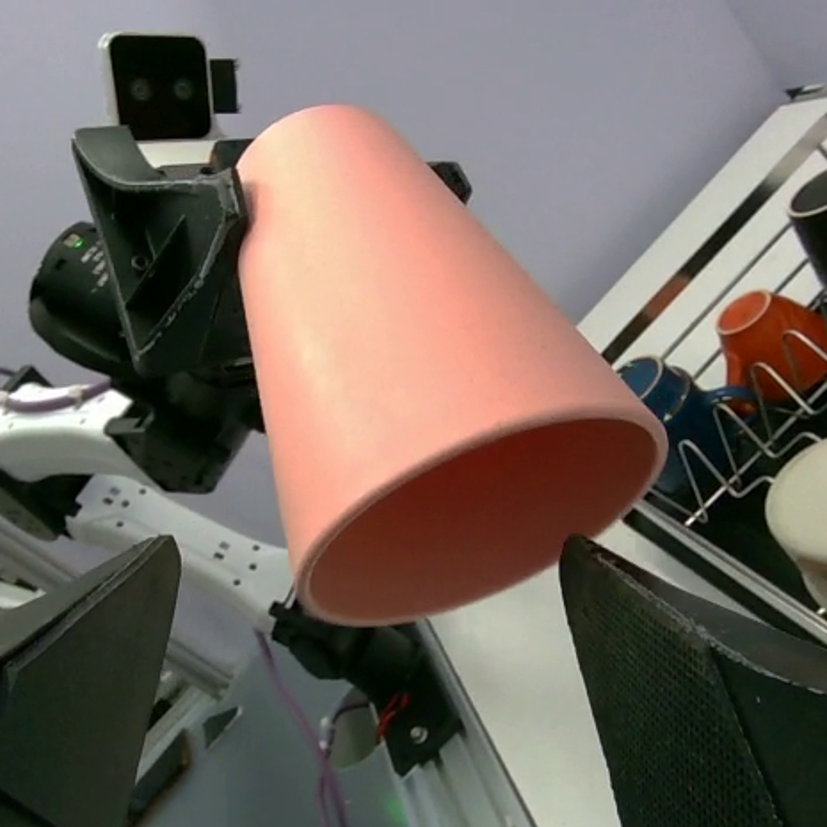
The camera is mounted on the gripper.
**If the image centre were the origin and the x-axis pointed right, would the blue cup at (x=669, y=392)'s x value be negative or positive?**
positive

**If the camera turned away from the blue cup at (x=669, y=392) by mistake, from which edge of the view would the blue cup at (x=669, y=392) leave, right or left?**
right

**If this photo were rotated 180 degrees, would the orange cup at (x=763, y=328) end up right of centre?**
no

